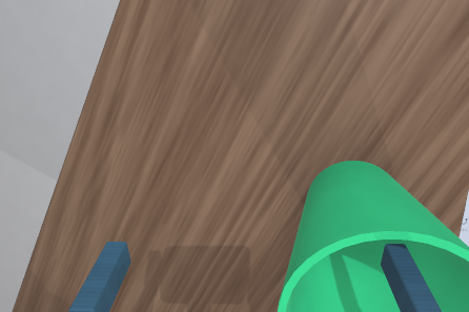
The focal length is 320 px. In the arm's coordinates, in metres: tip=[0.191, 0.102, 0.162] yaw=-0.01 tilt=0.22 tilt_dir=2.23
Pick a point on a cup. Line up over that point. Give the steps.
Cup: at (357, 272)
Going straight down, the gripper lands at: (273, 169)
Gap right in the image ≈ 0.049 m
Gap up in the image ≈ -0.047 m
Image right, in the arm's axes = (cos(yaw), sin(yaw)) = (cos(-0.01), sin(-0.01)) = (1.000, -0.010)
Image up, in the arm's axes = (-sin(yaw), cos(yaw)) = (0.010, 1.000)
Move = gap right × image right + gap up × image up = 0.049 × (1.000, -0.010) + (-0.047) × (0.010, 1.000) = (0.049, -0.047) m
New position = tip + move = (0.191, 0.102) + (0.049, -0.047) = (0.240, 0.055) m
Length of the move = √(0.049² + (-0.047)²) = 0.068 m
Lined up already (within 0.02 m)? 0.068 ≥ 0.02, so no
